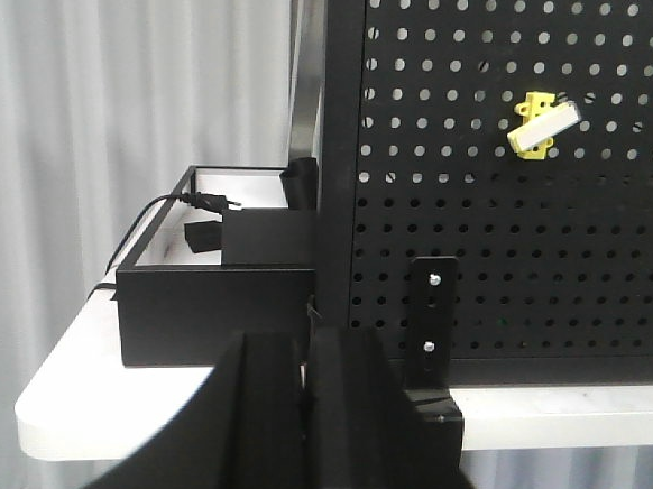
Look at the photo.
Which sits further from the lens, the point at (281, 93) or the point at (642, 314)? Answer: the point at (281, 93)
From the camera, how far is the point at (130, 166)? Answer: 103.7 cm
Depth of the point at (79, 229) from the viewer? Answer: 108.7 cm
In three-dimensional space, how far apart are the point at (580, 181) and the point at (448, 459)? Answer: 30.5 cm
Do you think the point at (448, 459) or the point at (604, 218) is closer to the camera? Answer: the point at (448, 459)
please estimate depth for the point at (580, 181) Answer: 34.0 cm
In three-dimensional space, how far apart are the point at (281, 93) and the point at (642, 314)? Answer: 77.4 cm
